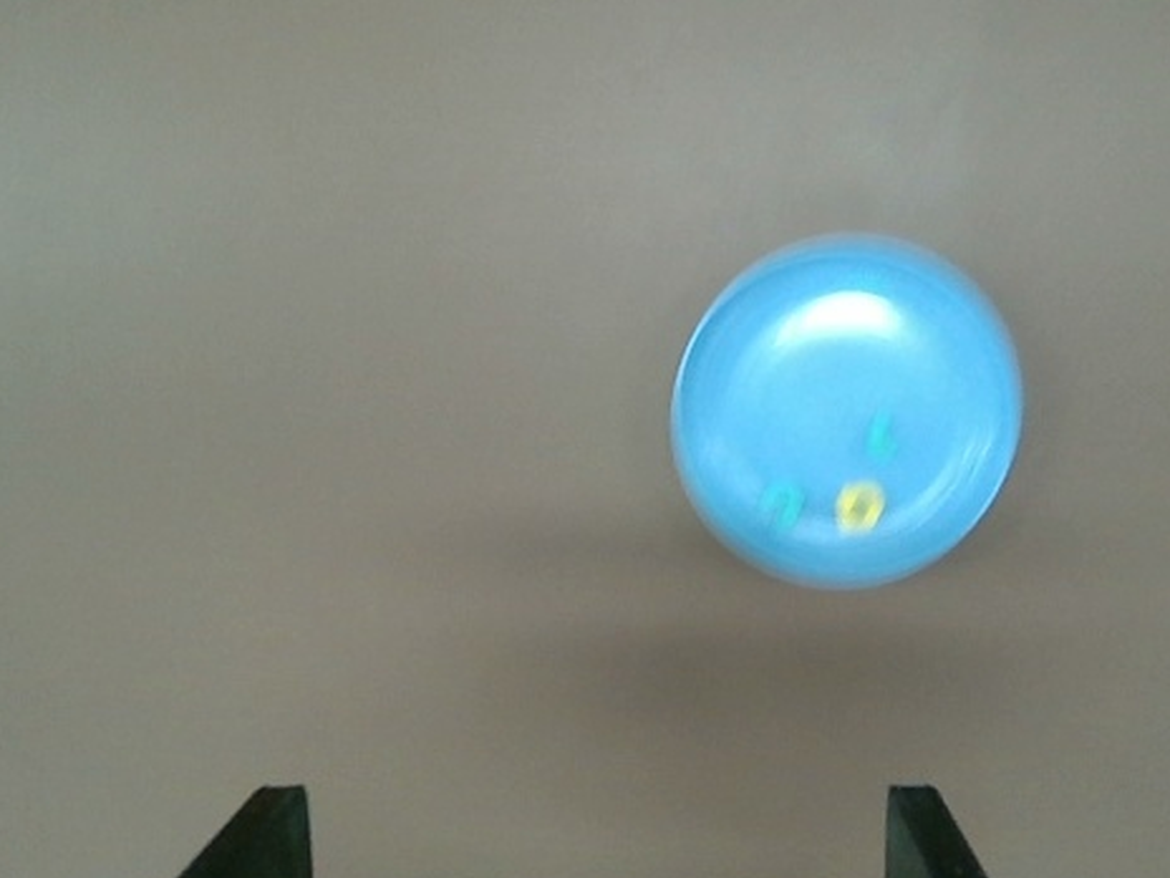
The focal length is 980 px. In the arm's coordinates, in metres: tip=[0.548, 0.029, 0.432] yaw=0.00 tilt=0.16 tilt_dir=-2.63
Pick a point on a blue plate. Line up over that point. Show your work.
Blue plate: at (845, 351)
Where the gripper would land: (749, 420)
Offset right in the image: about 0.056 m
Offset up in the image: about 0.039 m
Image right, in the arm's axes = (cos(yaw), sin(yaw)) = (cos(0.00), sin(0.00)) = (1.000, 0.000)
Image up, in the arm's axes = (-sin(yaw), cos(yaw)) = (0.000, 1.000)
Move = offset right * image right + offset up * image up = 0.056 * (1.000, 0.000) + 0.039 * (0.000, 1.000) = (0.056, 0.039) m
Target = tip + move = (0.548, 0.029) + (0.056, 0.039) = (0.604, 0.068) m
Length of the move = sqrt(0.056^2 + 0.039^2) = 0.068 m
Lined up already (within 0.02 m)? 0.068 >= 0.02, so no
